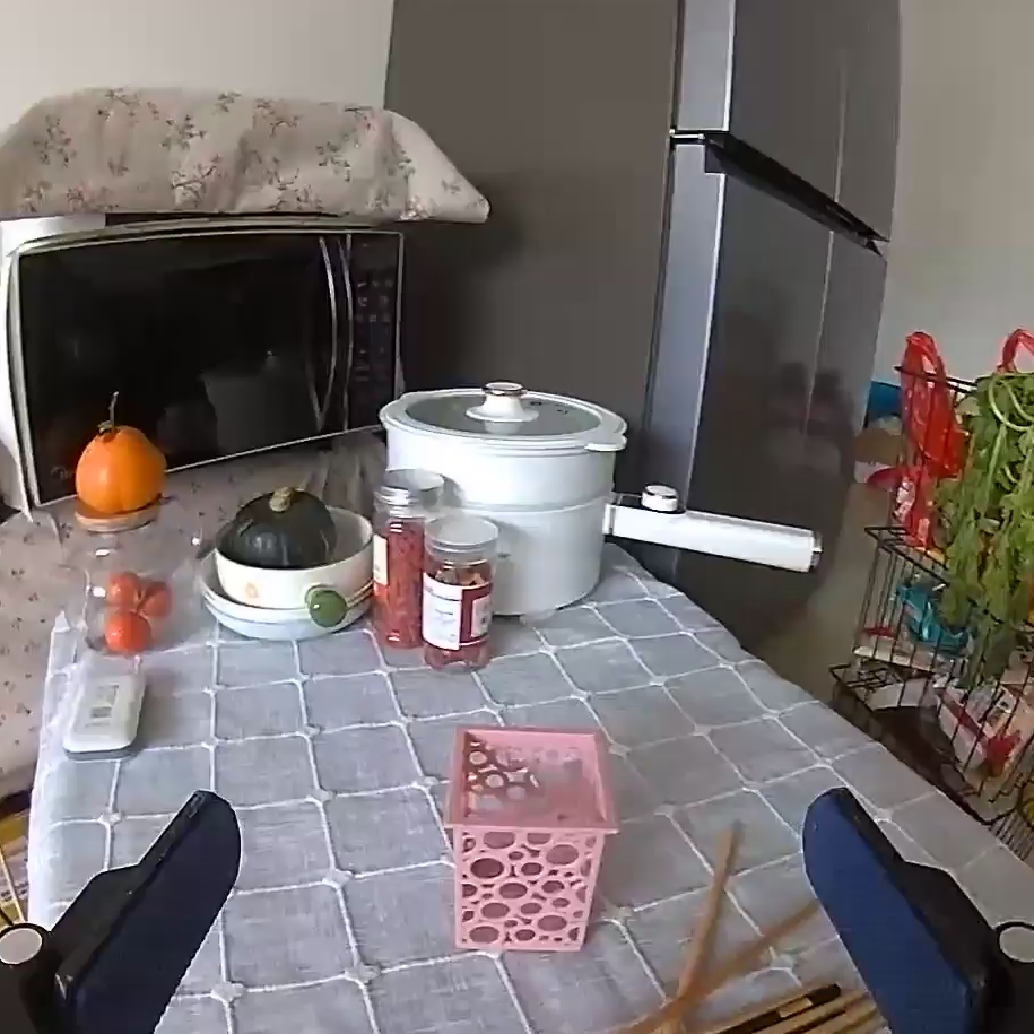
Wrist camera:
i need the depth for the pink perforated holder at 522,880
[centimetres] 31.4 centimetres.
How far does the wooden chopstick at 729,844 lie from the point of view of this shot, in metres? Depth: 0.413 metres.
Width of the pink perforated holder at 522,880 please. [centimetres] It measures about 7.0 centimetres.
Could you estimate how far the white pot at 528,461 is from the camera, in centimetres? 57.5 centimetres from the camera.
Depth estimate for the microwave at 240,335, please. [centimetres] It's about 63.5 centimetres away.
